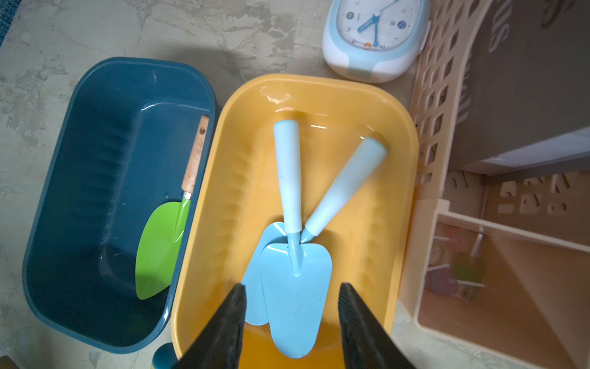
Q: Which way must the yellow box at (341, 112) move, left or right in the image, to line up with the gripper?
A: left
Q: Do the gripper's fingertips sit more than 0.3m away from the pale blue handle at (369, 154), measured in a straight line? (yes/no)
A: No
